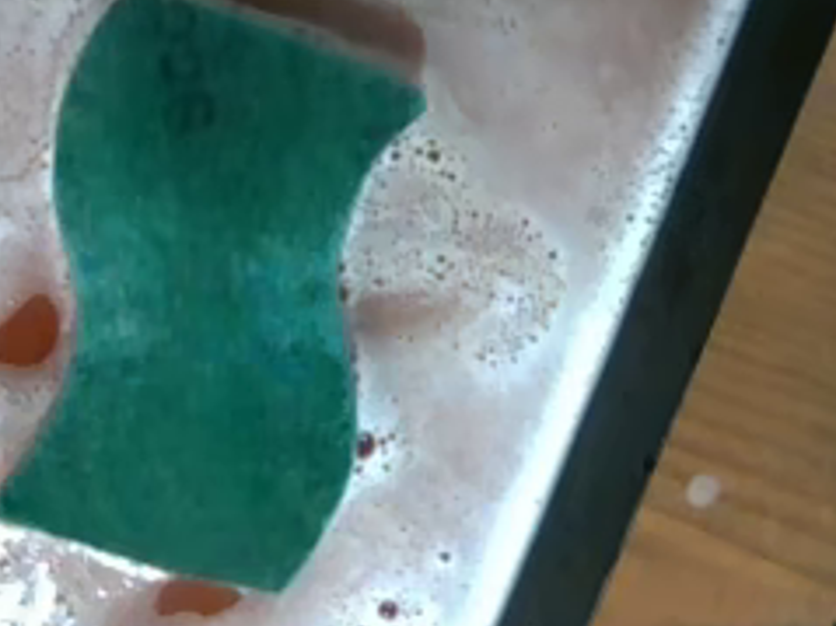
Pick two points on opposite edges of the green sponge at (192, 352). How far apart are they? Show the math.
True span ≈ 11.9 cm
Edge pixels: (150, 566), (258, 20)
Span in the image = √((258 - 150)² + (566 - 20)²) = 557 px
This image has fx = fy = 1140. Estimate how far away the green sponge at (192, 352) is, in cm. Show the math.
Depth = focal length × true span / span in the image = 1140 × 11.9 / 557 = 24.4 cm
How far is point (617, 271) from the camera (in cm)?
27.4
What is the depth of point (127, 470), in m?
0.24
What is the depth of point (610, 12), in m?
0.27
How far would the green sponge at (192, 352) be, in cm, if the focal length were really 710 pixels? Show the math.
Depth = focal length × true span / span in the image = 710 × 11.9 / 557 = 15.2 cm
